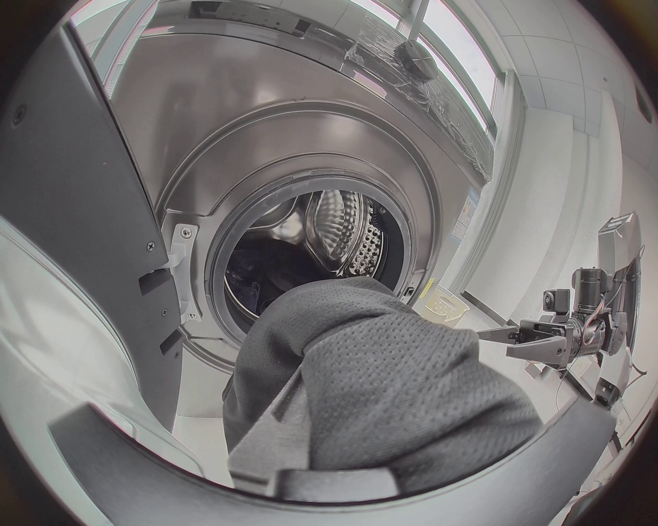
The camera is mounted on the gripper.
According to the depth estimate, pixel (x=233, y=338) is 22.9 centimetres from the camera.
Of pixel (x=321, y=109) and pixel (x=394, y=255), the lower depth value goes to pixel (x=321, y=109).
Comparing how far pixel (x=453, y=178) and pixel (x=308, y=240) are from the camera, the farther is pixel (x=308, y=240).
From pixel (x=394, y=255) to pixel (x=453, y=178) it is 16.7 centimetres.
